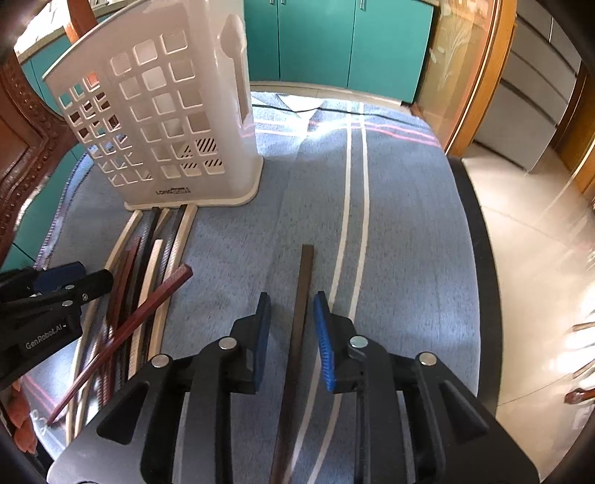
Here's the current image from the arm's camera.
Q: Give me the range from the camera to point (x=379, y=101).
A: 115.7 centimetres.
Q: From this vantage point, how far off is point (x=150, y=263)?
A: 14.1 centimetres.
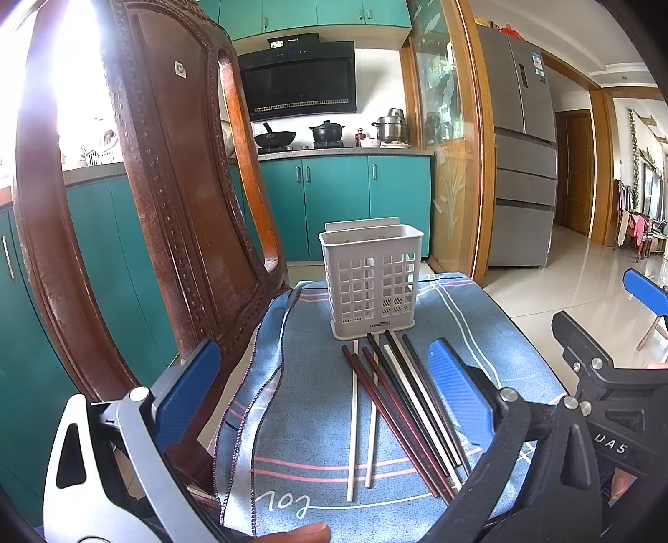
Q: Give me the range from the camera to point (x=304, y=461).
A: 20.4 centimetres.
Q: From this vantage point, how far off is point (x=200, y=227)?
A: 26.7 centimetres.
